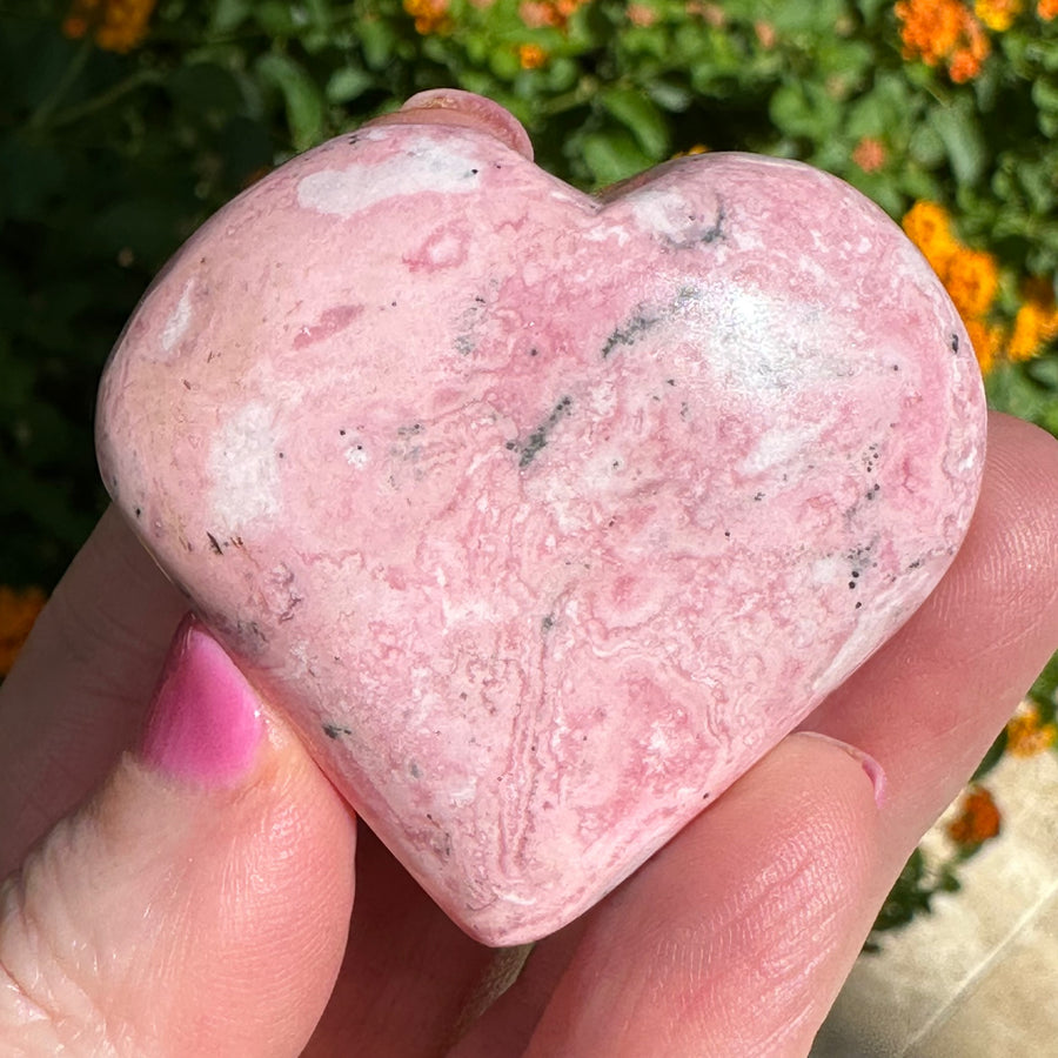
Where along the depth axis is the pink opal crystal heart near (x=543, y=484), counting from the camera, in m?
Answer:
0.137 m
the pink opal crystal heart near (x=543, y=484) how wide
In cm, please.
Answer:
6.2 cm
